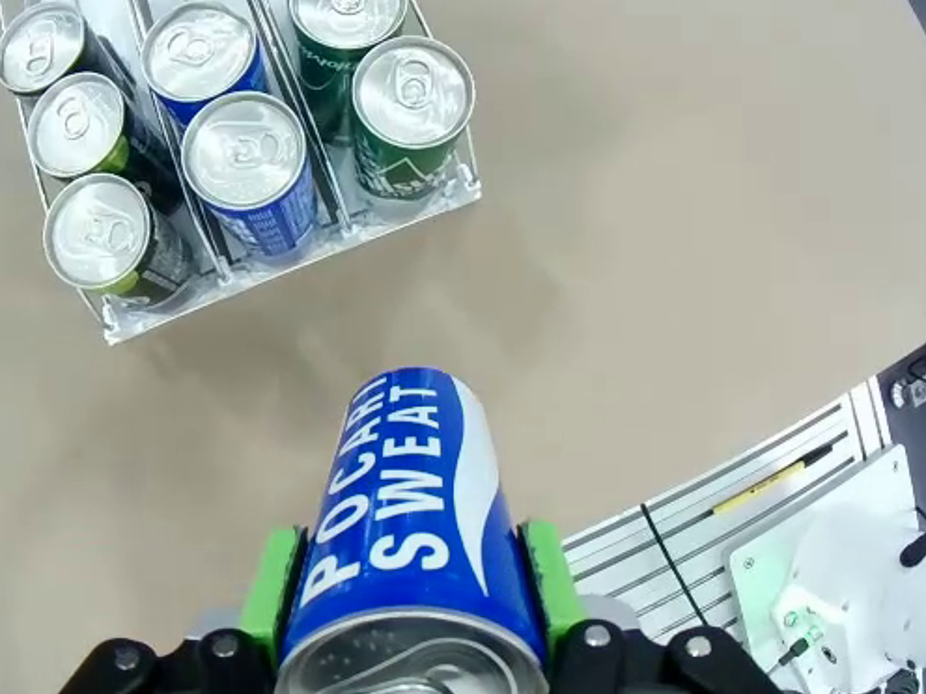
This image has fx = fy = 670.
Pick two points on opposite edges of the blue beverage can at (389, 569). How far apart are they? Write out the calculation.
Actual span ≈ 4.3 cm
Edges: (303, 569), (525, 569)
Span in the image = 525 − 303 = 222 px
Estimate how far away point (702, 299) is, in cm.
42.7
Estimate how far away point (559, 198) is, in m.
0.420
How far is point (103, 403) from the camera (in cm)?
38.9
